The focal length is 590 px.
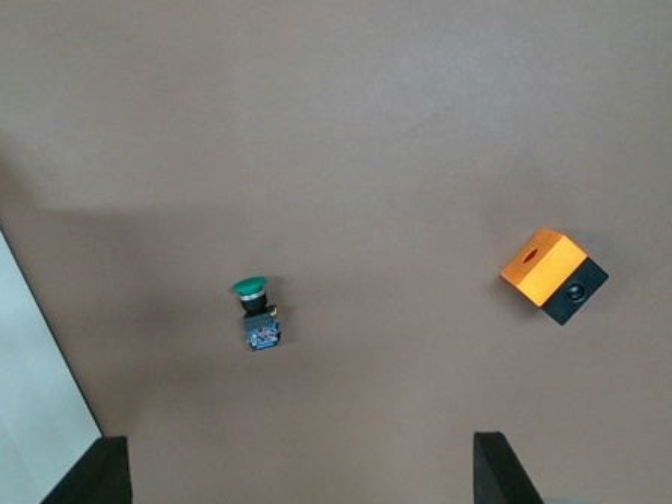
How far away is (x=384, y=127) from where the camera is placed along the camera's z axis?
64.4 cm

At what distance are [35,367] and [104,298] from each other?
10.4 cm

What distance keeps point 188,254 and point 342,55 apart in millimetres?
285

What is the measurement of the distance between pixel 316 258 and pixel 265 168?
118 mm

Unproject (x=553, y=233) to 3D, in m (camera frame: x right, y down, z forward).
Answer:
(0.229, -0.020, 0.611)

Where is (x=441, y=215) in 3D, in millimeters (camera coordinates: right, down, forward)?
(119, -42, 657)

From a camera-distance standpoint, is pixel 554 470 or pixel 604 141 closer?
pixel 604 141

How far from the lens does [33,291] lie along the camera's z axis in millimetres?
692

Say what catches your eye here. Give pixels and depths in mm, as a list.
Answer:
- button (255, 308): 658 mm

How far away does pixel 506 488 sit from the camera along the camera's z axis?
122 mm

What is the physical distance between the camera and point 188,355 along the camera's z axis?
2.285ft

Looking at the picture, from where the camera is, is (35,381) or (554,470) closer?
(35,381)

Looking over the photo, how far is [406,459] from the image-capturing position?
0.70 metres

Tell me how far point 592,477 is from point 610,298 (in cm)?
21.9

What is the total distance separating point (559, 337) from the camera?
0.67 metres

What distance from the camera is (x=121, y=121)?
2.153 ft

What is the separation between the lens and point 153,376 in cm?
70.2
